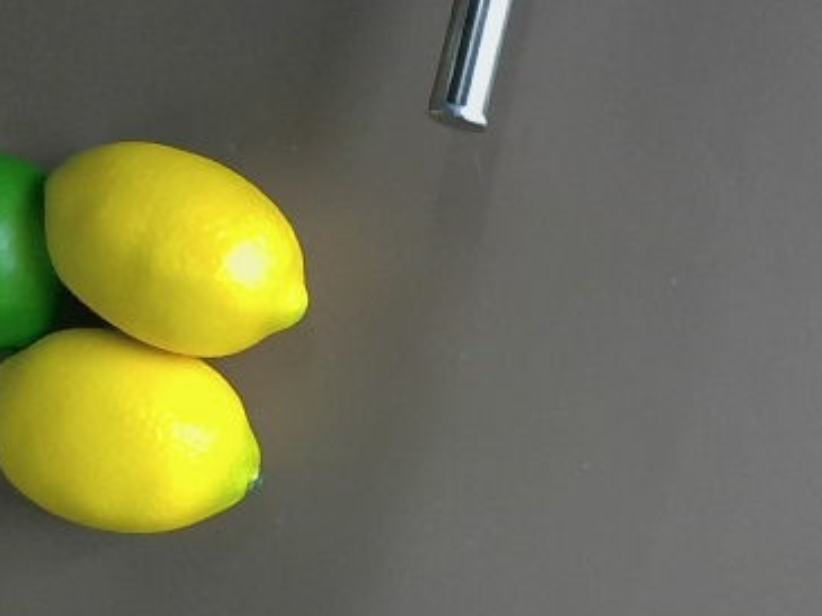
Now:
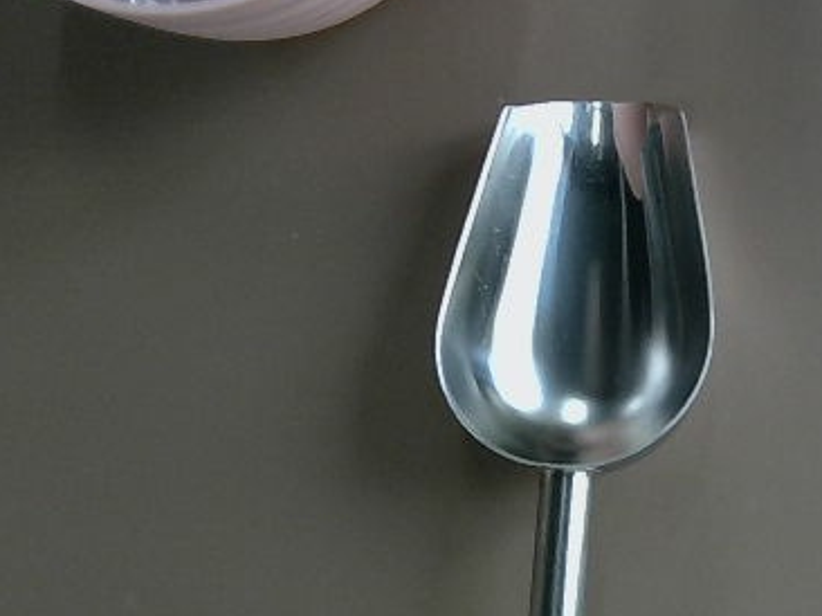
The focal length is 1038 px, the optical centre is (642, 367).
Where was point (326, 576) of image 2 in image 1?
out of view
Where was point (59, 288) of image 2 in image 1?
out of view
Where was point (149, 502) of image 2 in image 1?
out of view
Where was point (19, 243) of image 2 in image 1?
out of view
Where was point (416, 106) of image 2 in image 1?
out of view
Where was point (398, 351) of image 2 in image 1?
out of view
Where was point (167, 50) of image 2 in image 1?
out of view
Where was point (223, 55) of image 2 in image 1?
out of view
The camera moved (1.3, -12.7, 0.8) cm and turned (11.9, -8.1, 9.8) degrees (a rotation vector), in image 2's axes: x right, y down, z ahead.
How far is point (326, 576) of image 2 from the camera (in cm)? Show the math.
Match in image 1: out of view, so can't triangulate
Estimated depth ≈ 40.5 cm
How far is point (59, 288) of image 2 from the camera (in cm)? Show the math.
Match in image 1: out of view, so can't triangulate
Estimated depth ≈ 43.2 cm
